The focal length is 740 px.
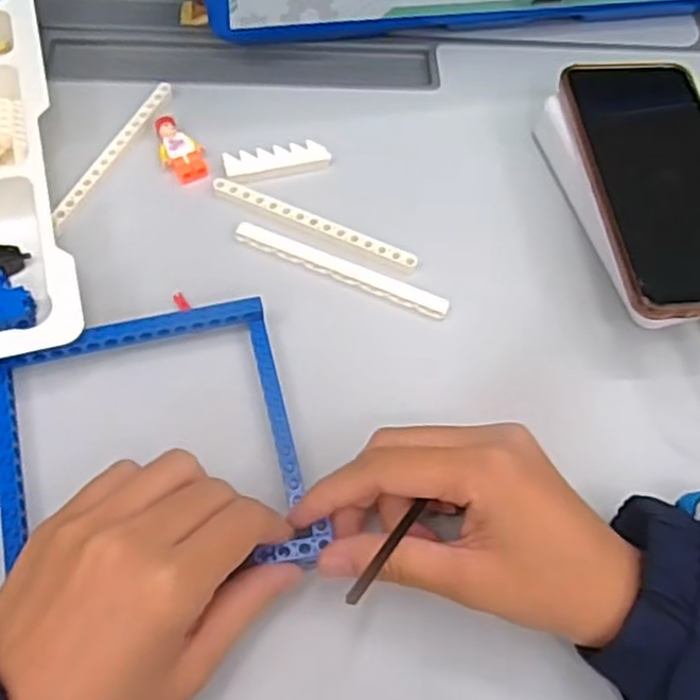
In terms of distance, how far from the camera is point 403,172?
42.0cm

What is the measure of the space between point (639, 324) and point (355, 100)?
21.2 cm

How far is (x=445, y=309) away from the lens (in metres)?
0.380

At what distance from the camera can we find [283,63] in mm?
471

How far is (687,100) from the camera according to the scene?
414 mm

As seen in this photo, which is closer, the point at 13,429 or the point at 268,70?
the point at 13,429

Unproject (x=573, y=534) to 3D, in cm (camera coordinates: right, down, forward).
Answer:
(8.2, 6.7, 27.4)

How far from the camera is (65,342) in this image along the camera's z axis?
33.6 centimetres

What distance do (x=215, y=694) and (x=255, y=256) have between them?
208 mm

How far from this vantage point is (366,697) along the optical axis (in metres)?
0.299

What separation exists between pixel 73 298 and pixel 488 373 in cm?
20.0

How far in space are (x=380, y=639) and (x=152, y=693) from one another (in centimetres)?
10.4

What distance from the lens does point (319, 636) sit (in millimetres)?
305

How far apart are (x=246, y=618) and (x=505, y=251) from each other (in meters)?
0.231

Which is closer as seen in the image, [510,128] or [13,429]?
[13,429]

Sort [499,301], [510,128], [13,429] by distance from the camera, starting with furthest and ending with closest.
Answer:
[510,128] → [499,301] → [13,429]

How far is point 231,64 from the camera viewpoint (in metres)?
0.467

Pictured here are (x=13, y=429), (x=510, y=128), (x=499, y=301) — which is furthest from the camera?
(x=510, y=128)

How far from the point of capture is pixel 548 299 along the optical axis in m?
0.389

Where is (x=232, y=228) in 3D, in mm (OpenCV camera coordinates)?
(-62, -65, 395)

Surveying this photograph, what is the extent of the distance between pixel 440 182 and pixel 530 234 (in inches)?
2.30

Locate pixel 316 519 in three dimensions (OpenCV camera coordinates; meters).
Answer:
(-0.013, 0.066, 0.295)
